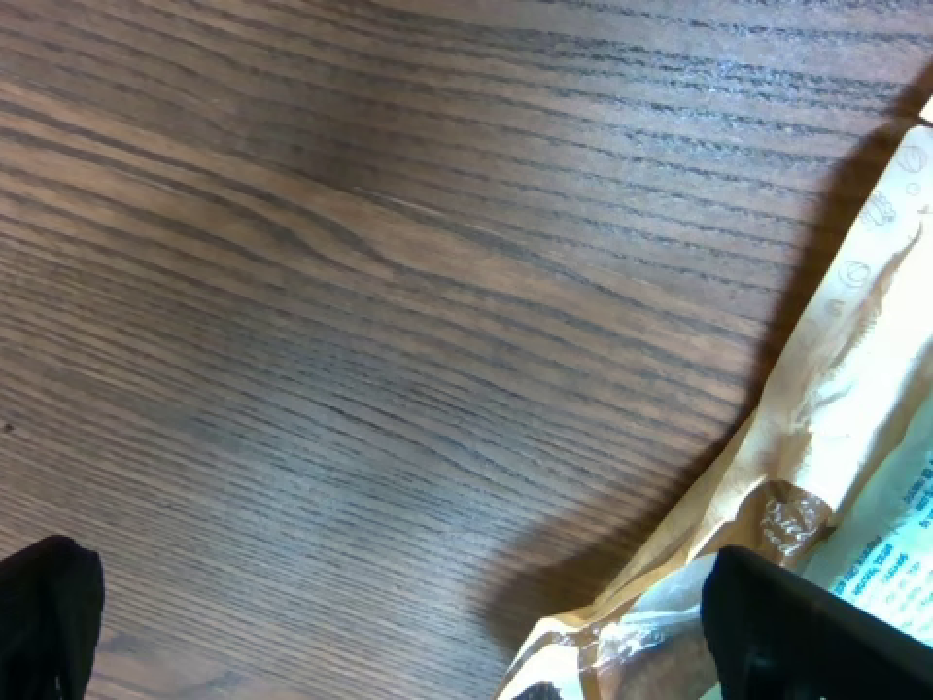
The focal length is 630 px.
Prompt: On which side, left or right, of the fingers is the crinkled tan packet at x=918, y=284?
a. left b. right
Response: b.

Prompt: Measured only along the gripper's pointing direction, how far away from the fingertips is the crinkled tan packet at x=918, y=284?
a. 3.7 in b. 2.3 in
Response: b.

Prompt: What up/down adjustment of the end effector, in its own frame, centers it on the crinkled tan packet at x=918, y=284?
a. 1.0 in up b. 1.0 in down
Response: a.

